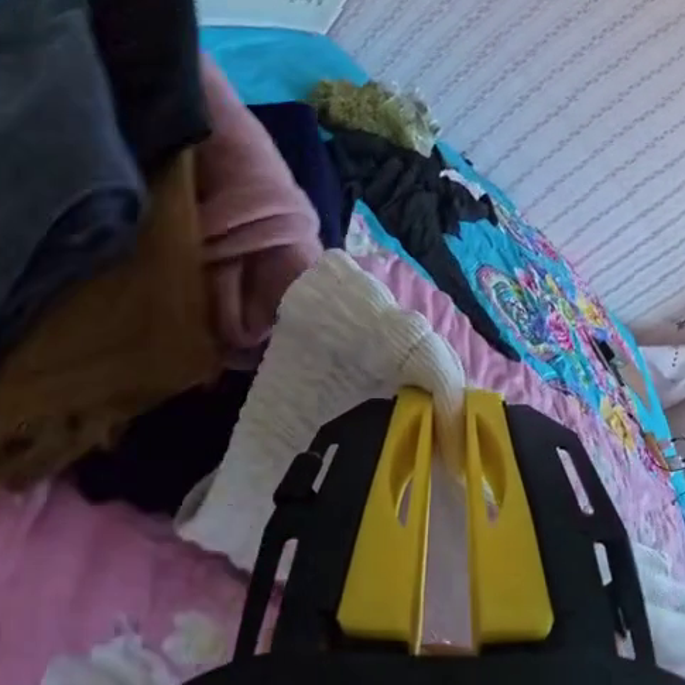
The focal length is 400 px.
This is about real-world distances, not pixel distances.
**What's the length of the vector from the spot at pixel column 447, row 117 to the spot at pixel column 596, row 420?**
They're about 148cm apart.

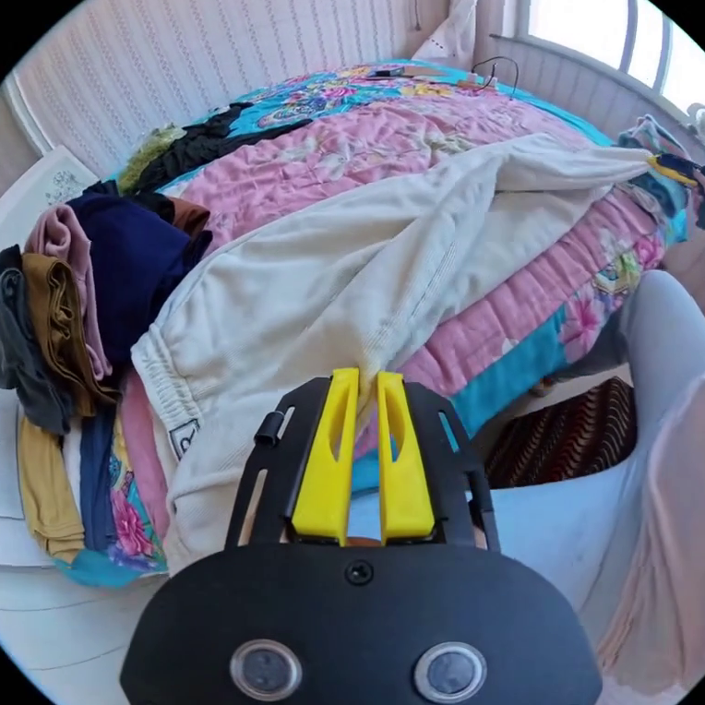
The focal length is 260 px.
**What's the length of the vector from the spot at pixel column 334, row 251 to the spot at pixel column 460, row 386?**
They're about 26cm apart.

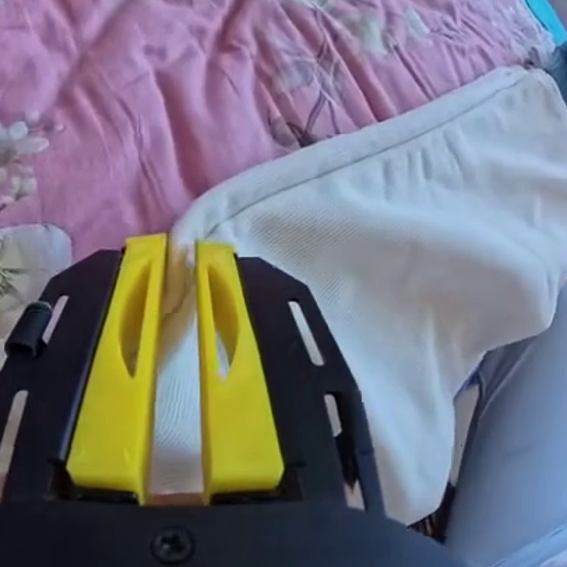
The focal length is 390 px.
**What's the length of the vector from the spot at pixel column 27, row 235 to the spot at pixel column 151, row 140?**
They're about 11cm apart.

